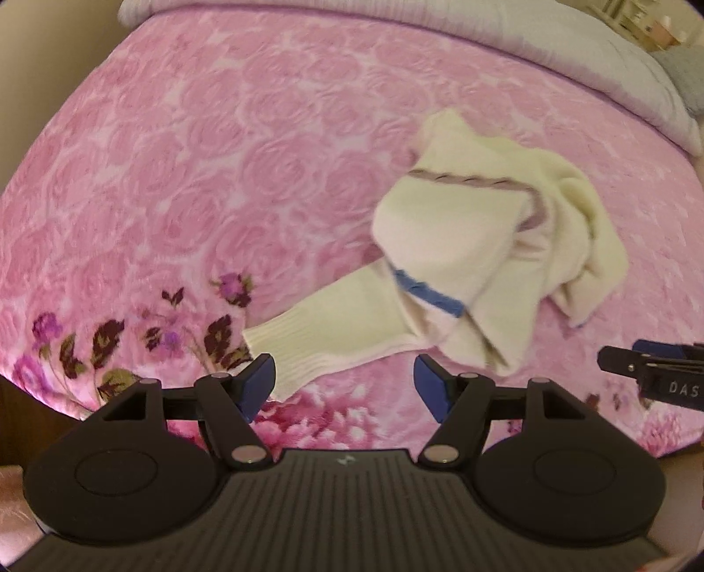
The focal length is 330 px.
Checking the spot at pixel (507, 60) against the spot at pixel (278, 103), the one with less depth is the spot at pixel (278, 103).
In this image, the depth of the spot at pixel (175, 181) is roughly 39.9 centimetres.
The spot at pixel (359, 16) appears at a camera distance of 62.3 centimetres.
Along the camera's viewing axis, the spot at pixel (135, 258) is 34.6 centimetres out.
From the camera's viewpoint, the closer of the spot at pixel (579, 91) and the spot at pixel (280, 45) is the spot at pixel (280, 45).
